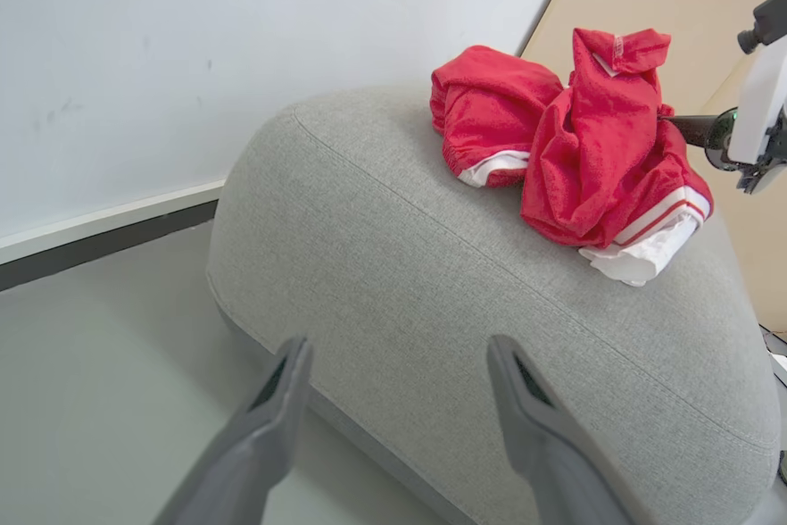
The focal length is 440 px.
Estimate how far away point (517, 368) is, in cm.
9.4
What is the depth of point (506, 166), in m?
0.338
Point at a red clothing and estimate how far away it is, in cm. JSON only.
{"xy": [584, 145], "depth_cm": 31.0}
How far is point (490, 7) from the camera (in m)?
1.093
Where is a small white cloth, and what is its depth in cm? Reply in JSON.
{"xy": [634, 257], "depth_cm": 31.6}
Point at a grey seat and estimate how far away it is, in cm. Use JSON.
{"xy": [443, 268], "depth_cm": 34.5}
